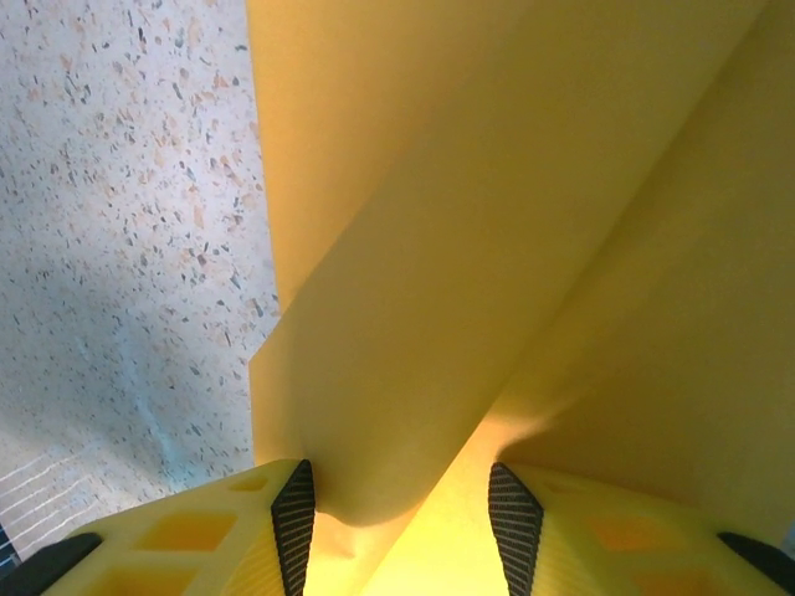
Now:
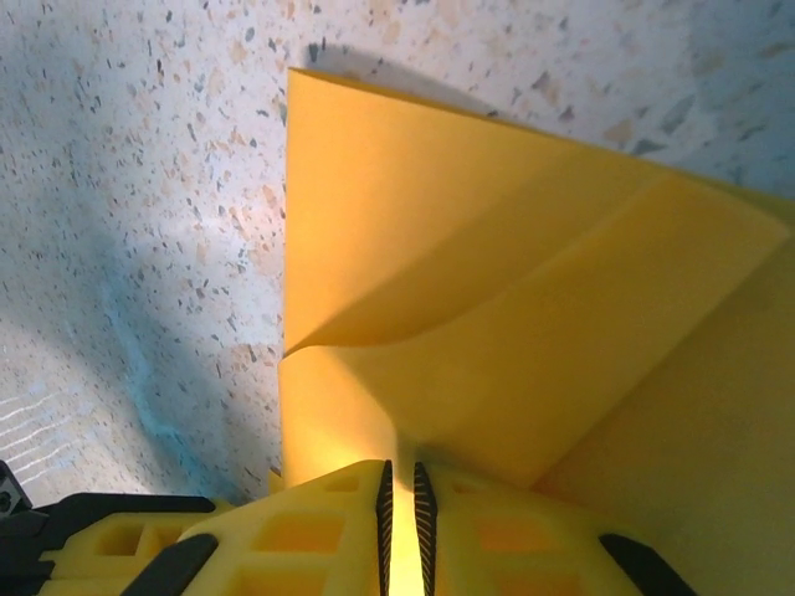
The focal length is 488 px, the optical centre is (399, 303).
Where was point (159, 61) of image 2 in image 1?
[140, 28]
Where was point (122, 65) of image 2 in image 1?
[106, 45]
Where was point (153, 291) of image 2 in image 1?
[157, 273]
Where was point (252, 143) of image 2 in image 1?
[235, 82]
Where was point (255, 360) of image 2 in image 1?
[262, 314]
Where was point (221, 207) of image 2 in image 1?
[212, 160]
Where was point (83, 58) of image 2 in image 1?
[70, 51]
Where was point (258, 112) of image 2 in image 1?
[237, 48]
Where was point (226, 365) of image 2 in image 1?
[235, 330]
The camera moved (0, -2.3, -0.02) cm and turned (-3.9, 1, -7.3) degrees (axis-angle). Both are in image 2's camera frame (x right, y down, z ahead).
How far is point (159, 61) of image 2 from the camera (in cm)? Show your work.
In image 1: (140, 28)
Lens distortion: small
With the camera's turn undone = (140, 28) rotated by (3.9, -1, 7.3) degrees = (158, -54)
Disparity in y = -54 − 61 = -115 px
Pixels from centre = -54 − 303 = -357 px
Depth = (focal length × move down − pixels from centre × move ahead) ÷ disparity = (488 × (-2.3) − (-357) × (-0.02)) ÷ (-115) = (-1122.4 − 7.14) ÷ (-115) = -1129.54 ÷ (-115) = 9.8 cm
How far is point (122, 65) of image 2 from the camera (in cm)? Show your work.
In image 1: (106, 45)
Lens distortion: small
With the camera's turn undone = (106, 45) rotated by (3.9, -1, 7.3) degrees = (121, -40)
Disparity in y = -40 − 65 = -105 px
Pixels from centre = -40 − 303 = -343 px
Depth = (focal length × move down − pixels from centre × move ahead) ÷ disparity = (488 × (-2.3) − (-343) × (-0.02)) ÷ (-105) = (-1122.4 − 6.86) ÷ (-105) = -1129.26 ÷ (-105) = 10.8 cm
